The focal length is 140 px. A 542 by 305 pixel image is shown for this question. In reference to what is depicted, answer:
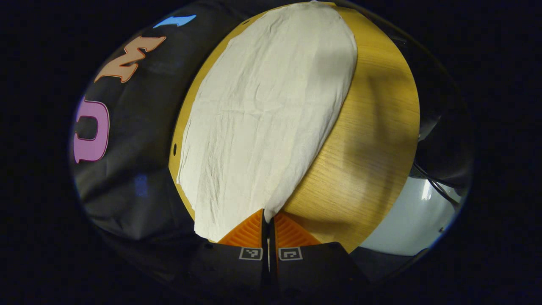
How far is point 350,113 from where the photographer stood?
98mm

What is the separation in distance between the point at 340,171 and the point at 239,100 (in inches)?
6.85

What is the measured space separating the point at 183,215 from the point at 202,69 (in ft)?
2.886

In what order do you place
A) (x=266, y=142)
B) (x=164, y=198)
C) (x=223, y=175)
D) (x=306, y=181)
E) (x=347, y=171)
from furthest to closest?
1. (x=164, y=198)
2. (x=223, y=175)
3. (x=266, y=142)
4. (x=306, y=181)
5. (x=347, y=171)

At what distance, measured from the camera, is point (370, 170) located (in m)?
0.087

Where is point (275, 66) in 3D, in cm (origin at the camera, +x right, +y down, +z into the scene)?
(0.8, -14.1, 15.2)

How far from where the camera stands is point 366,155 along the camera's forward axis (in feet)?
0.295

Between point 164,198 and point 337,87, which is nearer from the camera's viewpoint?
point 337,87

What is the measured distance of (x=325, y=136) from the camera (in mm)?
111

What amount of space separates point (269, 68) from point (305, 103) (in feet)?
0.324

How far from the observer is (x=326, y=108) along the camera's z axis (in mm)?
106

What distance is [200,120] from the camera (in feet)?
0.982

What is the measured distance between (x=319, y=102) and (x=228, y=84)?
0.202m

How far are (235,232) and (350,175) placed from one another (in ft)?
0.352

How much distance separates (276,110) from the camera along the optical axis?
0.144m

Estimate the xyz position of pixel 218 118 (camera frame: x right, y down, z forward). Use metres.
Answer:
(-0.092, -0.074, 0.222)

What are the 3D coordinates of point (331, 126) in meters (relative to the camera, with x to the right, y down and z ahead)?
(0.054, -0.028, 0.109)

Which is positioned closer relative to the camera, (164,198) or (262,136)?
(262,136)

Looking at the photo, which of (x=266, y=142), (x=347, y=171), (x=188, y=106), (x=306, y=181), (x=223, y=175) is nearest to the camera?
(x=347, y=171)

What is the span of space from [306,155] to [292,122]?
0.040m

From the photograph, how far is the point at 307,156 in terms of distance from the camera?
0.387 ft

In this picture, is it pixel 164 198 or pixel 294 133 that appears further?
pixel 164 198

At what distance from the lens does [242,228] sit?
9.7 cm
